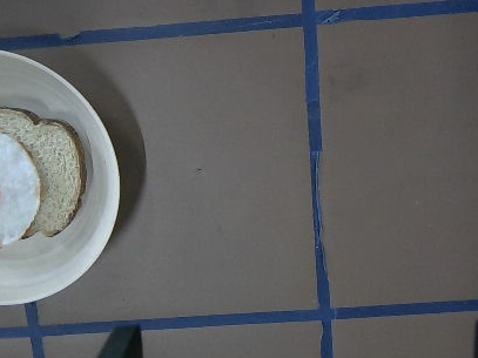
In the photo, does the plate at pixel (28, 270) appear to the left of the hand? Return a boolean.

true

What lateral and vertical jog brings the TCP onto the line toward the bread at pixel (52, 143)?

The in-plane displacement between the gripper axis and the bread at pixel (52, 143) amounts to 17.3 centimeters left and 2.5 centimeters up.

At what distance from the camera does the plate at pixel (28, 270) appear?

In this image, the depth of the plate at pixel (28, 270) is roughly 43.9 centimeters.

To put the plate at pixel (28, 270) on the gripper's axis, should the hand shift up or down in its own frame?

To aim directly at the plate at pixel (28, 270), the end effector must shift, in its own frame, down.

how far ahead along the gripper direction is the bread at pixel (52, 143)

Only counting the approach direction, the bread at pixel (52, 143) is forward of the fingertip plane by 25.7 centimeters.

